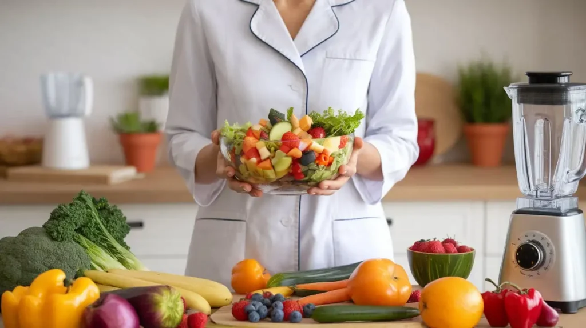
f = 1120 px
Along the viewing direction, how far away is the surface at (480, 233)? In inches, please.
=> 116.2 in.
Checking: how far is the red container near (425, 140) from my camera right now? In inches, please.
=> 130.7 in.
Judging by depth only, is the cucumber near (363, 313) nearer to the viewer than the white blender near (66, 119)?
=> Yes.
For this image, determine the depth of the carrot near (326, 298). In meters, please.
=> 1.788 m.
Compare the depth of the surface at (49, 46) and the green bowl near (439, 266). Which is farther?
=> The surface at (49, 46).
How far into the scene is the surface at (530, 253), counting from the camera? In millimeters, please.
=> 1804 mm.
